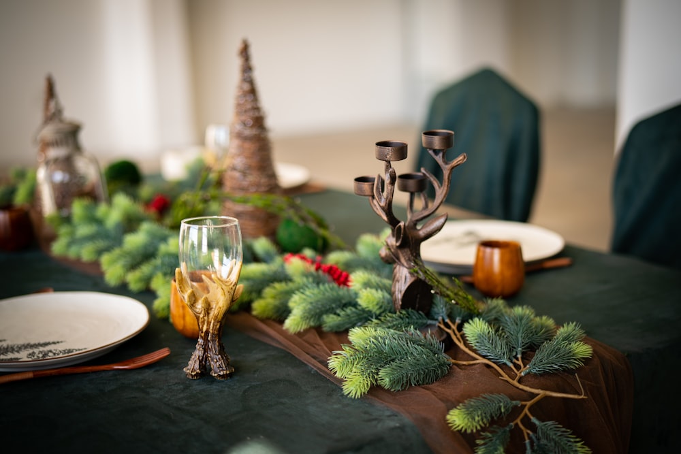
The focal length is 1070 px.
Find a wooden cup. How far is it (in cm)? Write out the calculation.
Location: (498, 268)
Edges: (498, 297), (500, 240)
Size in the image = sqrt((500 - 498)**2 + (297 - 240)**2) = 57 px
Physical size ~ 9.1 cm
Depth = focal length * physical size / size in the image = 1070 * 9.1 / 57 = 170.8 cm
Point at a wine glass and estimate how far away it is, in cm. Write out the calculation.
Location: (209, 286)
Edges: (210, 217), (210, 374)
Size in the image = 374 - 217 = 157 px
Physical size ~ 21.2 cm
Depth = focal length * physical size / size in the image = 1070 * 21.2 / 157 = 144.5 cm
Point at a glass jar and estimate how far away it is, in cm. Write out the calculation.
Location: (66, 169)
Edges: (58, 119), (70, 212)
Size in the image = sqrt((70 - 58)**2 + (212 - 119)**2) = 94 px
Physical size ~ 19.4 cm
Depth = focal length * physical size / size in the image = 1070 * 19.4 / 94 = 220.8 cm
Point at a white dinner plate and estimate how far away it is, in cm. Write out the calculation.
Location: (478, 230)
Edges: (421, 249), (560, 235)
Size in the image = sqrt((560 - 421)**2 + (249 - 235)**2) = 140 px
Physical size ~ 26.5 cm
Depth = focal length * physical size / size in the image = 1070 * 26.5 / 140 = 202.5 cm
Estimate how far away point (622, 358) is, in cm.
151.5
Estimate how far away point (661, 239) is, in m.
2.300
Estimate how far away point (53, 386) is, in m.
1.448
